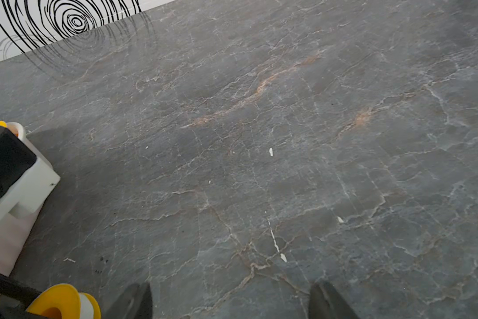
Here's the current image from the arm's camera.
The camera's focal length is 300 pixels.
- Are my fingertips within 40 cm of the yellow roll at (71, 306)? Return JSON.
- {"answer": true}
